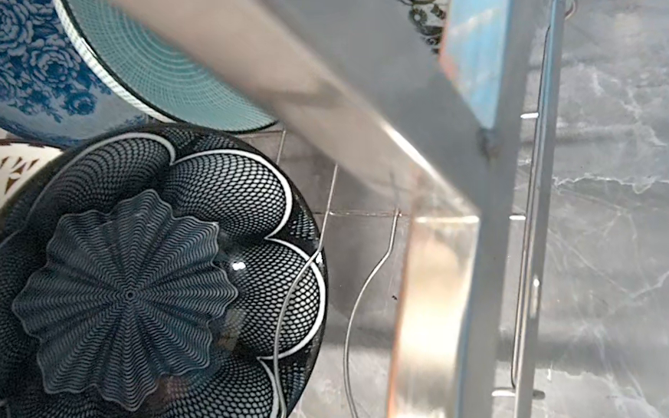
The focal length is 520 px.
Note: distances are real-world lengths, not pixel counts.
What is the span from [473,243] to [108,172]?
6.02 inches

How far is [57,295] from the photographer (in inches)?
7.16

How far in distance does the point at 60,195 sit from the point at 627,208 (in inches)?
8.04

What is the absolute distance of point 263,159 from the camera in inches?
7.93

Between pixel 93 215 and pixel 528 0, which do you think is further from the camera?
pixel 93 215

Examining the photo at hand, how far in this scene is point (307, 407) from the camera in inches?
10.10

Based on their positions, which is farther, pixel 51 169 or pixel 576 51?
pixel 576 51

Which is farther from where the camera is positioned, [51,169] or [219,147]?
[219,147]

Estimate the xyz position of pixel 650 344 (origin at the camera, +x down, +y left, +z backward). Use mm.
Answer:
(49, -121, -176)

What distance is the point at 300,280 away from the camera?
0.207m

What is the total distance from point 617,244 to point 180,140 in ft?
0.563

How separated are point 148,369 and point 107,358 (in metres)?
0.012

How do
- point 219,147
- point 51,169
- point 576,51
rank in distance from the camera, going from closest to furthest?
1. point 51,169
2. point 219,147
3. point 576,51

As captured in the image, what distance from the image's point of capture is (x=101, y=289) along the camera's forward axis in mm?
188

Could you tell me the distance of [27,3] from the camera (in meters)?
0.273

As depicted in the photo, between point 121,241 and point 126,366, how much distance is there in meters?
0.038

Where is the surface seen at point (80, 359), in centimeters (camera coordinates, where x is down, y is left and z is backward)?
(4.3, 7.5, -18.2)

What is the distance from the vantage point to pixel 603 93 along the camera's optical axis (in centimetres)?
21.7

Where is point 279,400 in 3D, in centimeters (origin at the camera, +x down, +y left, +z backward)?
(6.4, 1.8, -19.5)

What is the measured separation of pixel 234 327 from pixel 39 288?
59 mm

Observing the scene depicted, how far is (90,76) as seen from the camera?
0.274 meters

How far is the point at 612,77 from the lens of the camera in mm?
216

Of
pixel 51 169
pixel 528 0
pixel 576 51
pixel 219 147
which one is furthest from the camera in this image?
pixel 576 51
